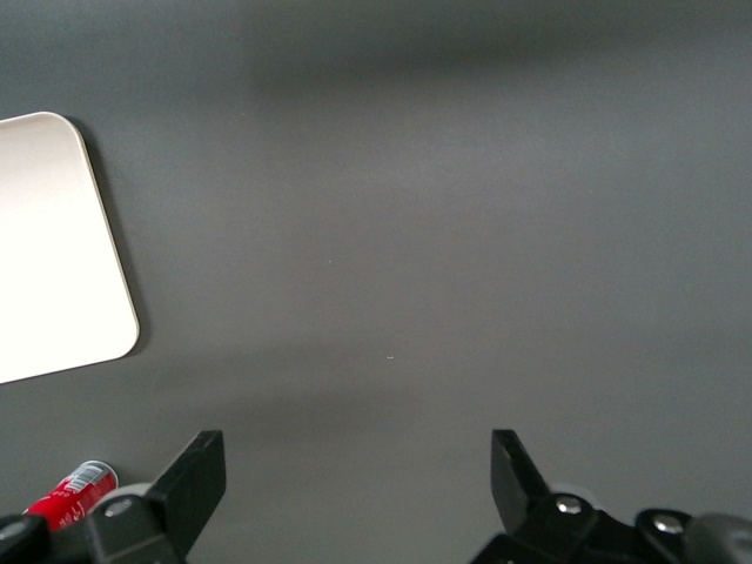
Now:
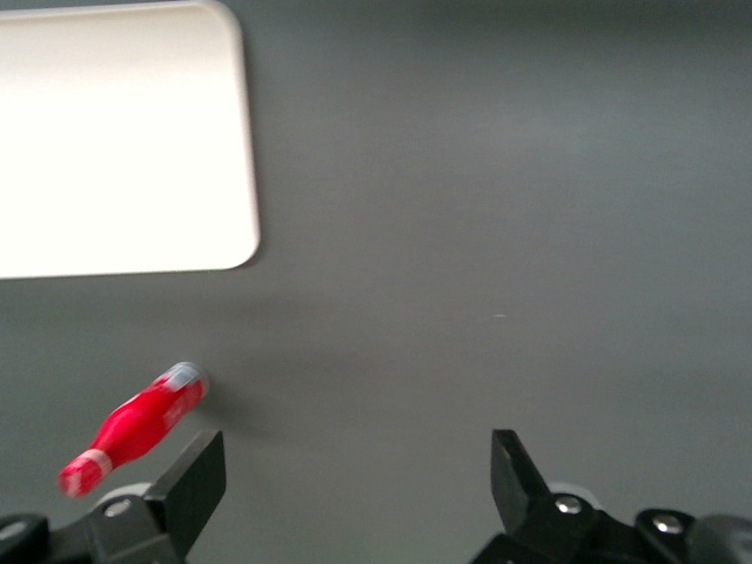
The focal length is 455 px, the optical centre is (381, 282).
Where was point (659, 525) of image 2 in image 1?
on the gripper
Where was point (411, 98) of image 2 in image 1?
[260, 166]
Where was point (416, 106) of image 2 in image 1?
[266, 173]
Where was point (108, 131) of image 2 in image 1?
out of view
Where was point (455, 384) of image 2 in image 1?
[362, 430]
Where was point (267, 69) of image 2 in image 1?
[117, 164]
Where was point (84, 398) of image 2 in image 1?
out of view
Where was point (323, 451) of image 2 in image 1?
[247, 522]
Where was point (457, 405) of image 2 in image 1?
[369, 450]
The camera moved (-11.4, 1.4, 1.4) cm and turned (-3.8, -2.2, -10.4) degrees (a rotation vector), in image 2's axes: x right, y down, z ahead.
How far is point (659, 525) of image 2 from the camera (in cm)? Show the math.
In image 1: it moves with the camera, so can't triangulate
Estimated depth ~ 8.6 cm
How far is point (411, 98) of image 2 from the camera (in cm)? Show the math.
In image 1: (260, 166)
Lens distortion: small
With the camera's turn undone = (260, 166) rotated by (3.8, 2.2, 10.4) degrees = (302, 116)
Disparity in x = 302 - 411 = -109 px
Pixels from centre = 302 - 381 = -79 px
Depth = (focal length * move right - pixels from centre * move ahead) / disparity = (455 * (-11.4) - (-79) * 1.4) / (-109) = (-5187 - (-110.6)) / (-109) = -5076.4 / (-109) = 46.6 cm
